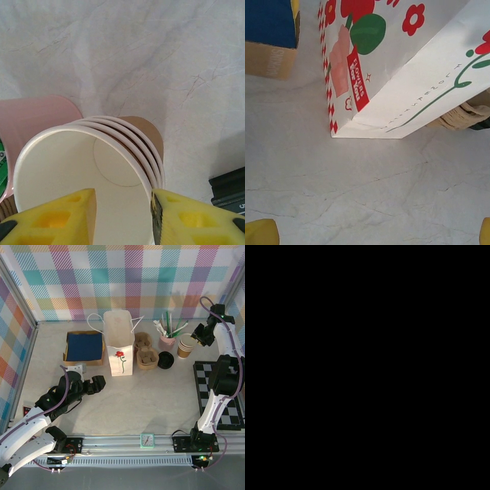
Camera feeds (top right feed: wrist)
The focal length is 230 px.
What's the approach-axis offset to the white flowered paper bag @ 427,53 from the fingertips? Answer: 106 millimeters
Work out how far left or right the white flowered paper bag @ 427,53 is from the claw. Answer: 35 millimeters to the right
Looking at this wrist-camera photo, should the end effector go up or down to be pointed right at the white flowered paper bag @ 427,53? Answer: Up
